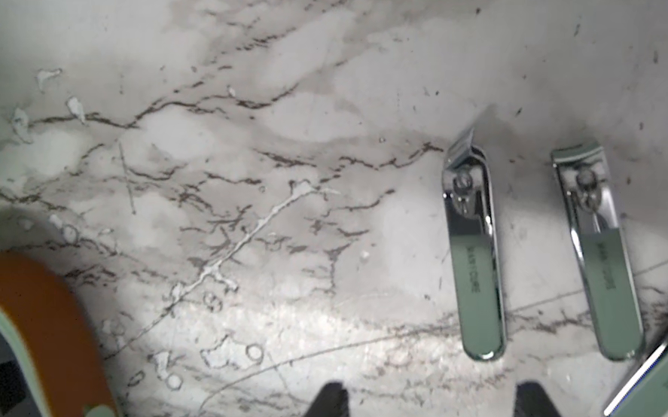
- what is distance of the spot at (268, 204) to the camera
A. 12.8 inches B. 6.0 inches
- B
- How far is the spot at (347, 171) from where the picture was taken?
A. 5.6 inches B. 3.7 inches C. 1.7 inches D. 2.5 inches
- A
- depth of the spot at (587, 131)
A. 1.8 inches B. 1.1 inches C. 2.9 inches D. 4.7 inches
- D
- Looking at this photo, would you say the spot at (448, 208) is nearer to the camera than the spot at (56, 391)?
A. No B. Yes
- B
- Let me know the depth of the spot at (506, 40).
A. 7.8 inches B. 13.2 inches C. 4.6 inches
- C
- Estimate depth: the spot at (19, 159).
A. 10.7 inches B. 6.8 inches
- B
